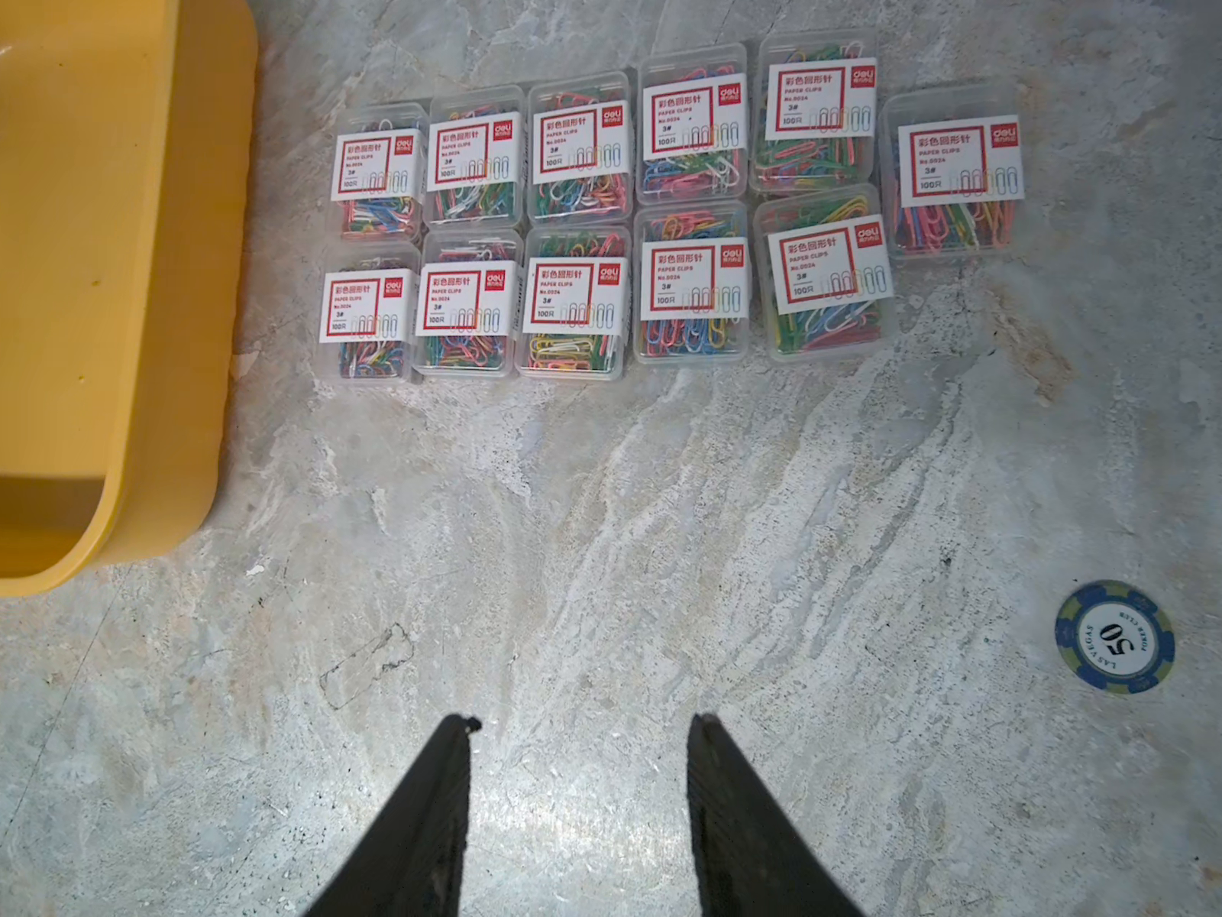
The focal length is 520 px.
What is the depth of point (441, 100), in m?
0.302
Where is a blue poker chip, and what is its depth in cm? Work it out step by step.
Pixel: (1114, 628)
Endpoints: (1078, 675), (1152, 601)
Apparent span = √((1152 - 1078)² + (675 - 601)²) = 105 px
Actual span ≈ 4.1 cm
Distance = focal length · actual span / apparent span = 520 · 4.1 / 105 = 20.3 cm
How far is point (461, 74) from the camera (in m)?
0.302
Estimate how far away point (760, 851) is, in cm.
6.5
